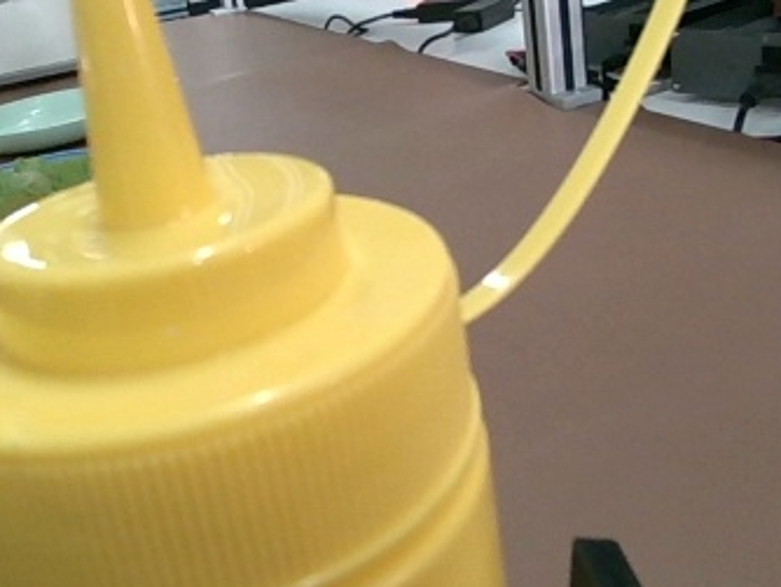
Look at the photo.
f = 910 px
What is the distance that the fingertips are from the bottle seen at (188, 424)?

0.098 m

